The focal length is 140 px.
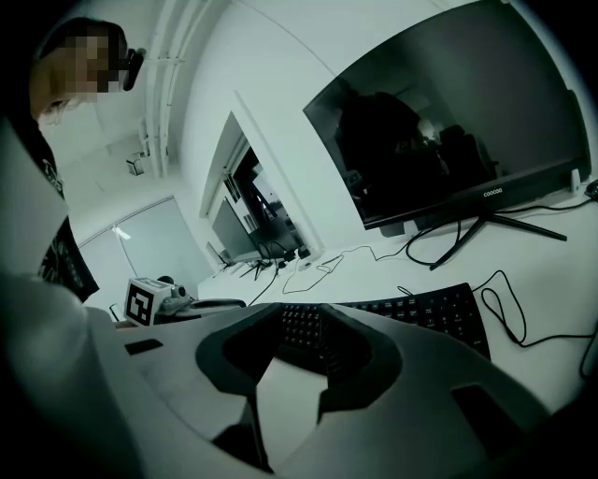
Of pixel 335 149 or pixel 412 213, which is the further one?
pixel 335 149

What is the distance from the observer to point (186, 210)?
7.271 feet

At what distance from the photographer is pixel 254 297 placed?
1.951 feet

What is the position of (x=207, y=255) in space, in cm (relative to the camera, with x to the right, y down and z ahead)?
(-171.5, 40.3, 236.6)

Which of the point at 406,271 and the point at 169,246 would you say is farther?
the point at 169,246

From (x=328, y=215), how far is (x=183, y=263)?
105.30 inches

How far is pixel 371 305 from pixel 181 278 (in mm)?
2905

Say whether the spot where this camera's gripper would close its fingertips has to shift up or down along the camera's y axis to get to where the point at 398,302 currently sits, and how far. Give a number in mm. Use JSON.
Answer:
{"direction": "down", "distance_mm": 59}

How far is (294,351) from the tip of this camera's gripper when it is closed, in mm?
200

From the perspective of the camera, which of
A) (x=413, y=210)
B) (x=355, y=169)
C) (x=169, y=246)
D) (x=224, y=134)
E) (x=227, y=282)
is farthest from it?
(x=169, y=246)

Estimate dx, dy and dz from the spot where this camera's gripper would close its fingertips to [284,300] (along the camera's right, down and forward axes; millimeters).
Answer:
(-45, 172, 346)

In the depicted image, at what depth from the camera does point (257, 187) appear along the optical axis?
1325mm

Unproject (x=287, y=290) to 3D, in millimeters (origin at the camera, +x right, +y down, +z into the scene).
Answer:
(-47, 209, 506)

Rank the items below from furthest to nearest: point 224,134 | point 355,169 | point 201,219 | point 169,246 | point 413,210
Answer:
point 201,219 → point 169,246 → point 224,134 → point 355,169 → point 413,210

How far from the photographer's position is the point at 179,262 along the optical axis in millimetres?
2036

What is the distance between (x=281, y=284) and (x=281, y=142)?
2.223 ft

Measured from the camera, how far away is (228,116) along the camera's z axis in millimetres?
746

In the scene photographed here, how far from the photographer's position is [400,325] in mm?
61

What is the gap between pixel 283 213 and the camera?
4.124 ft

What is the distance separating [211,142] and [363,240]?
1.420 meters

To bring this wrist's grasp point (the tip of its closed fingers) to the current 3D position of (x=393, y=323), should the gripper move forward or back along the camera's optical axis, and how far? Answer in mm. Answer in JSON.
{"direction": "back", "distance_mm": 42}

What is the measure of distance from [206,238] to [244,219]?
1.389 metres

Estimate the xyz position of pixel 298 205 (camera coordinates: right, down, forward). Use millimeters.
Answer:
(-7, -155, 750)

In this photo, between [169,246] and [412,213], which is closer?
[412,213]

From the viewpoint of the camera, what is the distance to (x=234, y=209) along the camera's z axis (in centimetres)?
163.3

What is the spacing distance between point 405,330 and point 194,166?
2.258 meters

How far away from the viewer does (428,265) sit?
249mm
